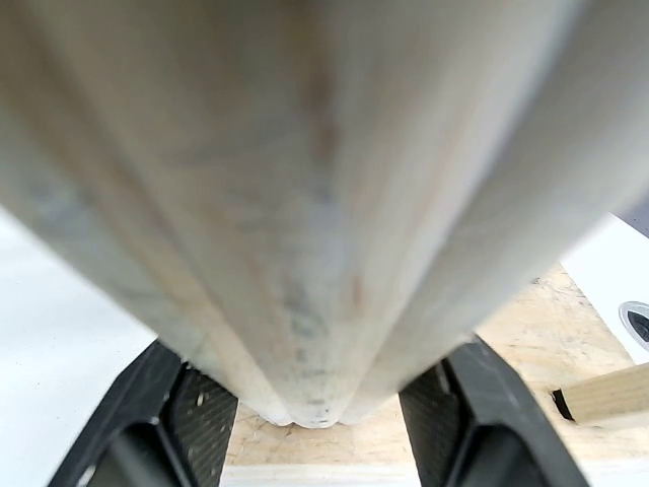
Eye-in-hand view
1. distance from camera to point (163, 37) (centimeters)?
2.9 centimeters
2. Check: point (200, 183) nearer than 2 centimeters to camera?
no
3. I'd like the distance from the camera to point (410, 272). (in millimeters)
45 millimeters
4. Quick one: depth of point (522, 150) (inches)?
1.3 inches
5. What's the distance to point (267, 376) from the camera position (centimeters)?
6.4 centimeters
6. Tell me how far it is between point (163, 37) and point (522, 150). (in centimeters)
3.8 centimeters
